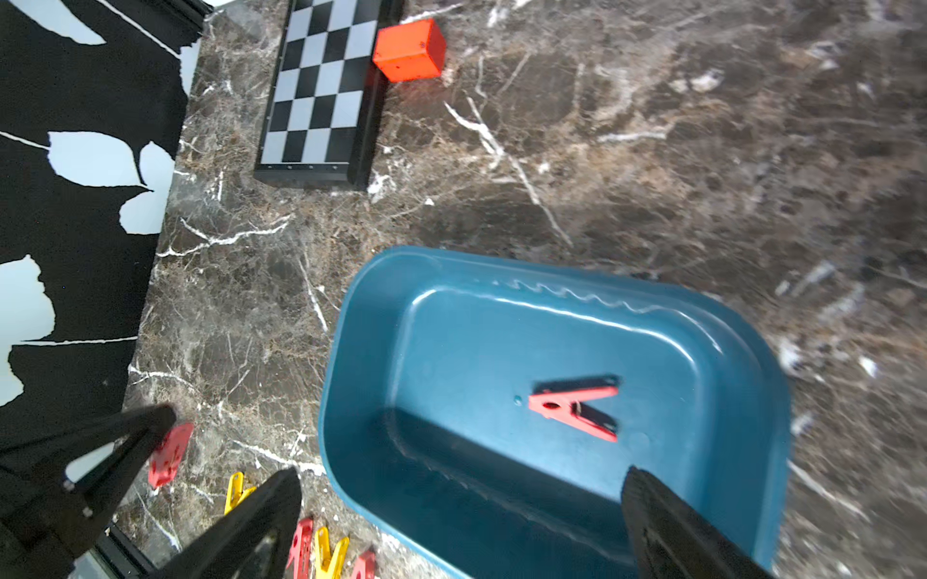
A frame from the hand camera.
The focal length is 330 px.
From the camera's view, does putting your hand on the left side of the red clothespin at 169,453 and pushing move the red clothespin at 169,453 toward the yellow clothespin at 320,541? Yes.
Seen from the camera, does reaching the small red block at 410,47 from its left put the hand between the red clothespin at 169,453 and the small red block at 410,47? Yes.
If you cropped rows off the top of the photo one at a time, which of the small red block at 410,47 or the red clothespin at 169,453 would disappear first? The small red block.
